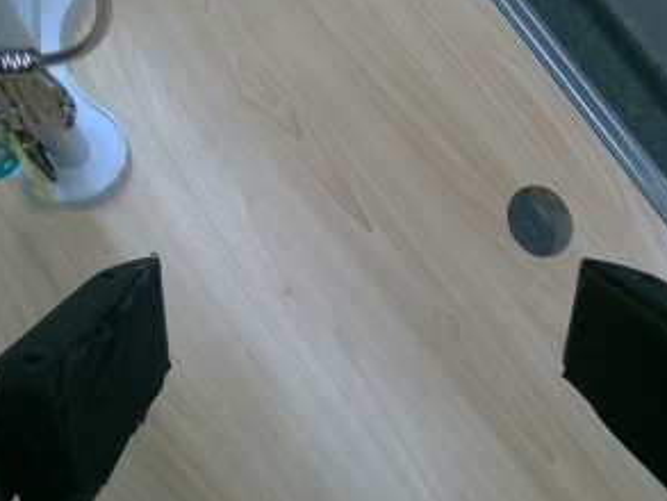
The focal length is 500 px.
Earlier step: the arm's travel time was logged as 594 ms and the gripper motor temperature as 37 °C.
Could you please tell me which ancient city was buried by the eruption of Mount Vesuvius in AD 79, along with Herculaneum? The city of Pompeii was buried by that eruption.
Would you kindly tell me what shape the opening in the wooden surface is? The opening is round.
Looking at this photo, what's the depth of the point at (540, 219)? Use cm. 33.8 cm
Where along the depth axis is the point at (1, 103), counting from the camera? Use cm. 17.6 cm
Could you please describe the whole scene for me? The camera looks down at a light wood-grain surface with two dark gripper fingers at the lower left and lower right. A white stand with a rounded base and some metal items hanging by it is at the upper left. On the right there is a hole in the surface, near a metallic strip along the edge.
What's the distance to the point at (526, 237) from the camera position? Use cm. 32.9 cm
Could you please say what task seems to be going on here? Unclear; the open gripper is over a table.
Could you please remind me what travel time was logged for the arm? 594 ms.
